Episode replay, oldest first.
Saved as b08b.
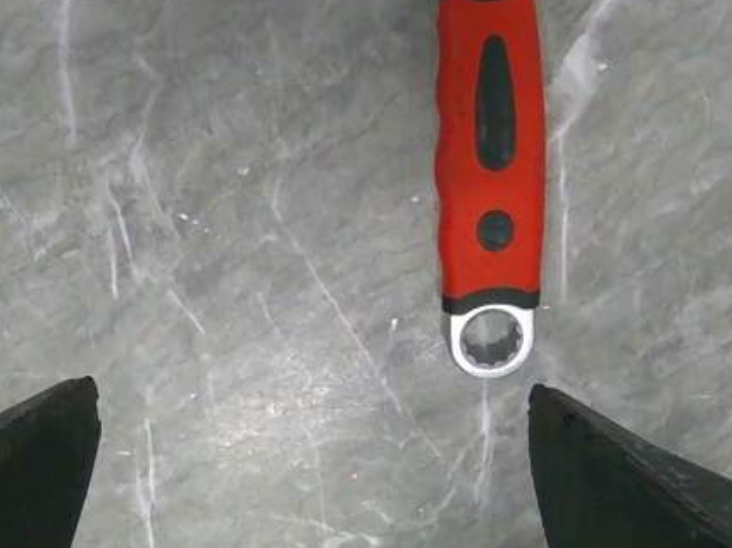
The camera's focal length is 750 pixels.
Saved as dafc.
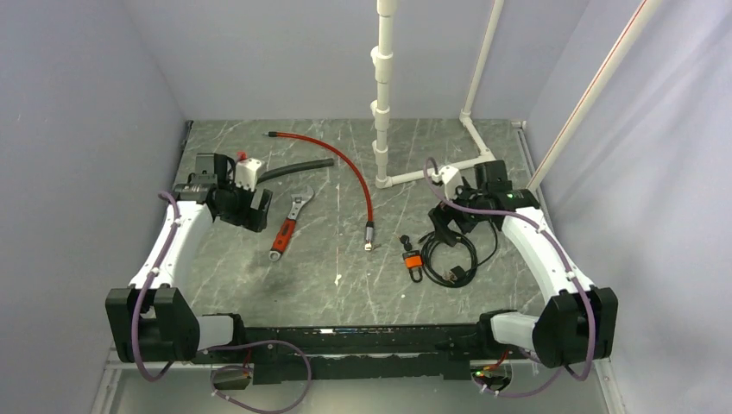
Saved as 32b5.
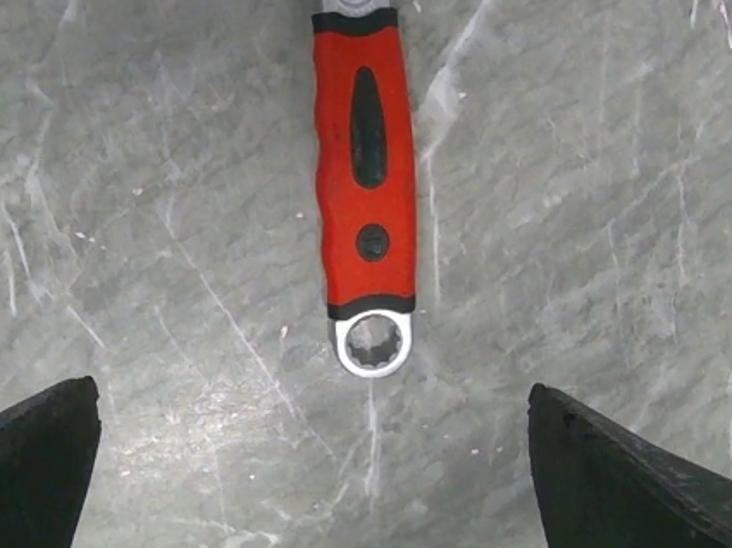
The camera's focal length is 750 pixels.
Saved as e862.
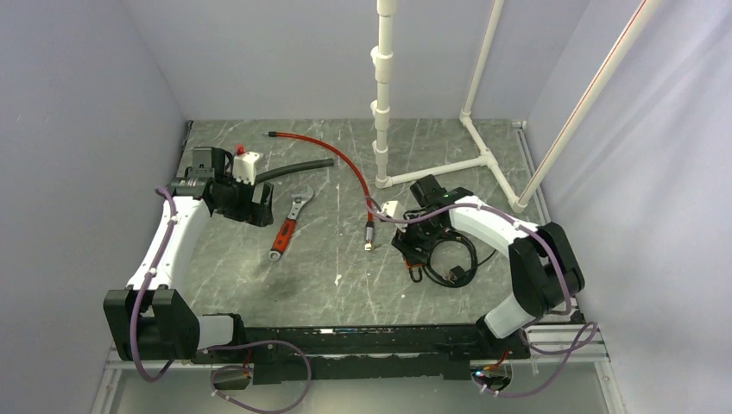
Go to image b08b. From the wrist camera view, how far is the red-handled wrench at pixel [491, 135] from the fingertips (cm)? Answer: Close to 12.6 centimetres.
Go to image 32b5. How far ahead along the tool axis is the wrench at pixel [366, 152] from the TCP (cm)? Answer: I'd say 12.8 centimetres.
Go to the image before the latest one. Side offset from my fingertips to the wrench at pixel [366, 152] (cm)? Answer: Roughly 1.4 centimetres to the right for the wrench at pixel [366, 152].
